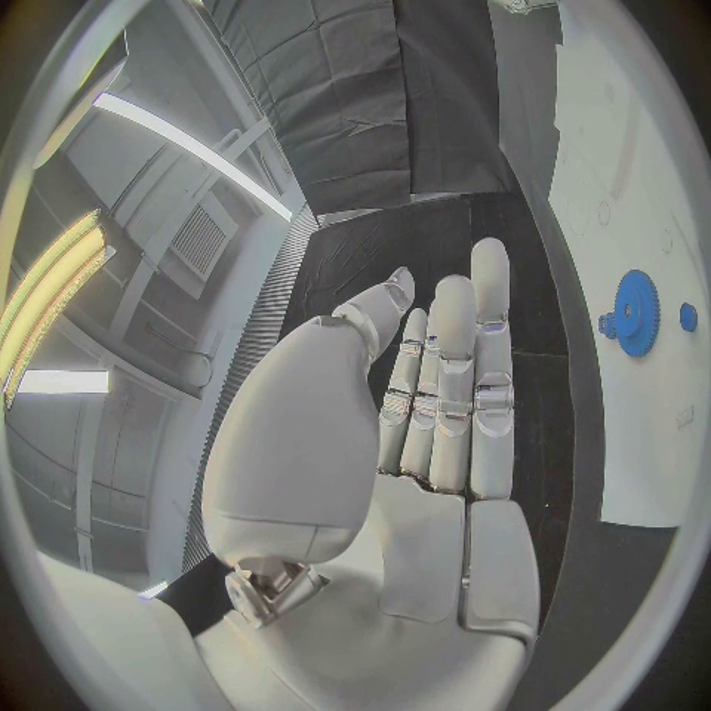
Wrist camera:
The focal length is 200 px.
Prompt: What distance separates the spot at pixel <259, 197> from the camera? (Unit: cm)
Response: 127.2 cm from the camera.

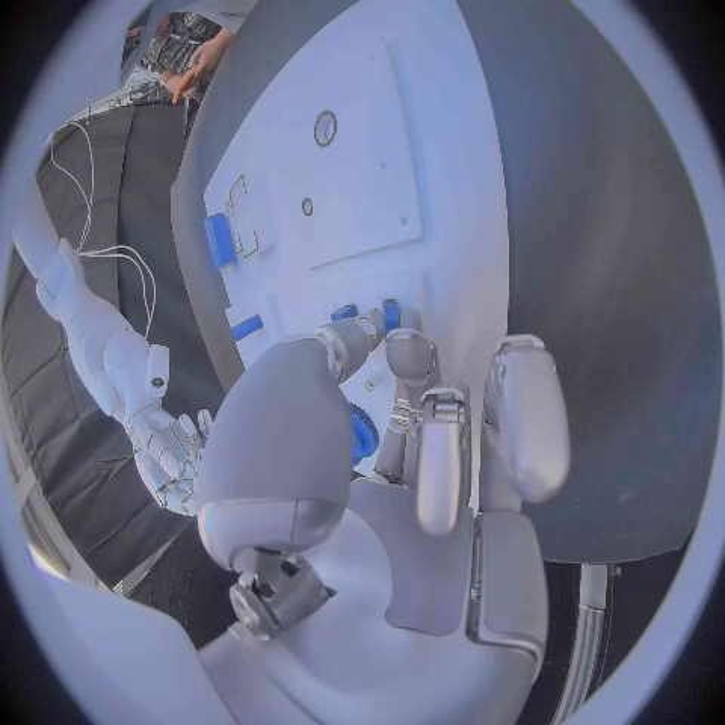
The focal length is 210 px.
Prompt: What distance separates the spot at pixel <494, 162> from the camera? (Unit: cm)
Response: 7.6 cm from the camera.

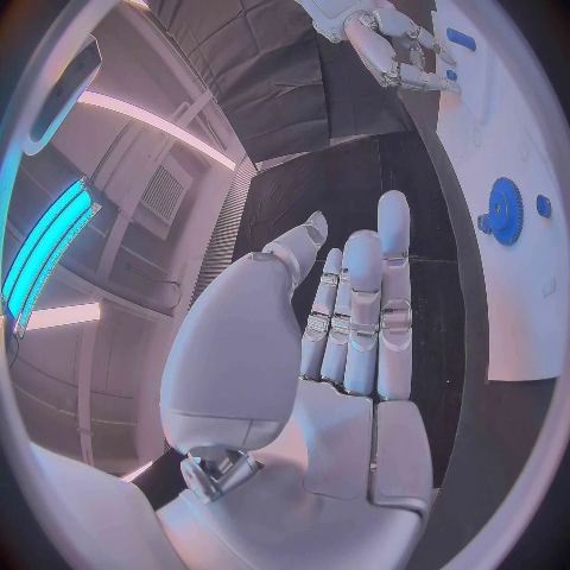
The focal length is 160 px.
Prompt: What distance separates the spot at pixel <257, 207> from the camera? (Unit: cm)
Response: 117.4 cm from the camera.

